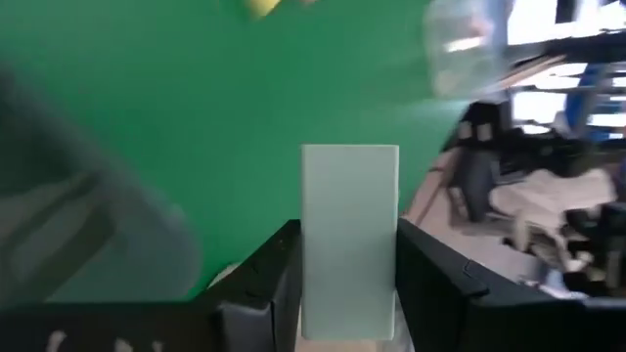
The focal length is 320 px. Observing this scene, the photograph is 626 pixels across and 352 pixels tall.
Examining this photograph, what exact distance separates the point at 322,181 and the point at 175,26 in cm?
15.4

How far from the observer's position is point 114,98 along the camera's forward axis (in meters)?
0.171

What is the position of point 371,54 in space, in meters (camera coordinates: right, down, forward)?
(0.056, -0.125, 0.317)

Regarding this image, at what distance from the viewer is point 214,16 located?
200mm

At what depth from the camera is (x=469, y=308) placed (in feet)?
0.187

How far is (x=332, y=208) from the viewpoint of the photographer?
9.3 centimetres

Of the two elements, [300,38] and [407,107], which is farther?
[407,107]

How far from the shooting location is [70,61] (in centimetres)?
15.5

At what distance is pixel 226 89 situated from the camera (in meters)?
0.217

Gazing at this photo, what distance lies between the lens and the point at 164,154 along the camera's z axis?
0.197m

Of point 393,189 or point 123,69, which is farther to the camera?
point 123,69

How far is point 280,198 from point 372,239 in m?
0.186

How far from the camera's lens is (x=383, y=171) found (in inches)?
3.64

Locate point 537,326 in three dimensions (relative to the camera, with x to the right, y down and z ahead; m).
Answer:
(0.029, 0.019, 0.041)

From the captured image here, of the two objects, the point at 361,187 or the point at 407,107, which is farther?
the point at 407,107

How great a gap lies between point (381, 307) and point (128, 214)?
0.536 feet

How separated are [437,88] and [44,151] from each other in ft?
1.389

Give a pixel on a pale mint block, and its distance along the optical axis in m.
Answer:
(349,240), 0.093 m
